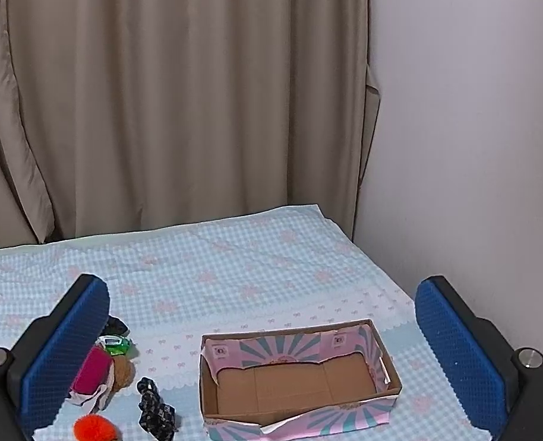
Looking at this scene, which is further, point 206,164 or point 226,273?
point 206,164

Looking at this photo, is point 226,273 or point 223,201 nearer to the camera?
point 226,273

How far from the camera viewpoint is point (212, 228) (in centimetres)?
100.2

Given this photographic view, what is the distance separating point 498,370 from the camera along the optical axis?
70mm

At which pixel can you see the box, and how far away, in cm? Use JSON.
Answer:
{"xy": [390, 384], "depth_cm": 53.5}

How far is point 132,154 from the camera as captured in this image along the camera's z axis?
3.394 feet

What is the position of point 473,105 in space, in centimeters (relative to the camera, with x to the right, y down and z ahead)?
(45.6, -24.3, 69.9)

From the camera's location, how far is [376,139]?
3.547 feet

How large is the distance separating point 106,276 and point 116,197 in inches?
10.93

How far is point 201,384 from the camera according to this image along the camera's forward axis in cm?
53.1

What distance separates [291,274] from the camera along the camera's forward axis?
0.909 meters

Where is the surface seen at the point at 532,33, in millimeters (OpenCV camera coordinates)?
(507, -336, 497)

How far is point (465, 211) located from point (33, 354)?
2.929 ft

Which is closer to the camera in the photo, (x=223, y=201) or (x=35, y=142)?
(x=35, y=142)

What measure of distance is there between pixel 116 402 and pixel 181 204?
69.7cm

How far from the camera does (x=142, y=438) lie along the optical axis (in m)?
0.520

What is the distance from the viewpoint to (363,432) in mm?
536

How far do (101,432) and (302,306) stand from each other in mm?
507
